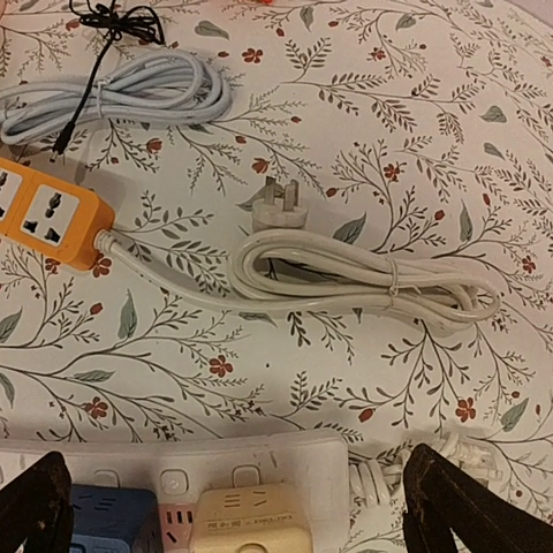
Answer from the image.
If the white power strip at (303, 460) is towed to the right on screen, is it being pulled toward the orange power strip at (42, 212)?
No
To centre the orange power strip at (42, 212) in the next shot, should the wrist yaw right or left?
Left
